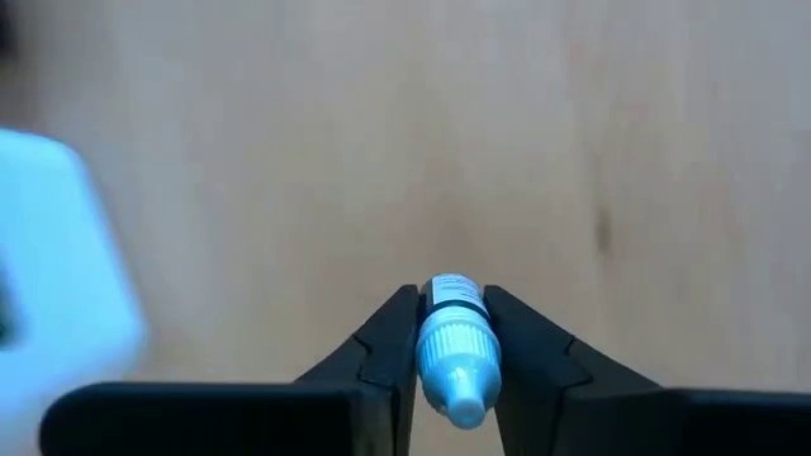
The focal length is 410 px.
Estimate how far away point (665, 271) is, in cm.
15.2
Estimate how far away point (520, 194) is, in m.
0.16
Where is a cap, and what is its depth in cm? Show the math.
Position in the image: (431, 332)
Endpoints: (458, 307), (458, 427)
Size in pixels = 427 - 307 = 120 px
True size: about 2.3 cm
Distance from the camera = focal length * true size / size in pixels = 410 * 2.3 / 120 = 7.9 cm
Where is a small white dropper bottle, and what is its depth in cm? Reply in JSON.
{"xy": [453, 298], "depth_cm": 8.9}
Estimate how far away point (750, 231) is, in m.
0.14
